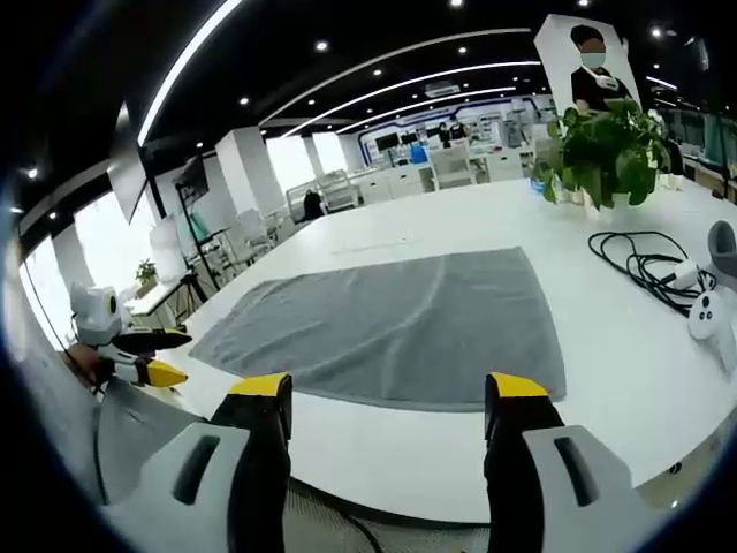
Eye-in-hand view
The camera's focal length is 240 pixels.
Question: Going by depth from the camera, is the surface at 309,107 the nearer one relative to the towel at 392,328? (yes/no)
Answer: No

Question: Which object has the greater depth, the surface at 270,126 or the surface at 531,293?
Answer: surface at 270,126

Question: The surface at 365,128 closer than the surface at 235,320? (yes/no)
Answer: No

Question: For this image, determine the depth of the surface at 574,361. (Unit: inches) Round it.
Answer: 8

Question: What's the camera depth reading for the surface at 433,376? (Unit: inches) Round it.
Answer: 10

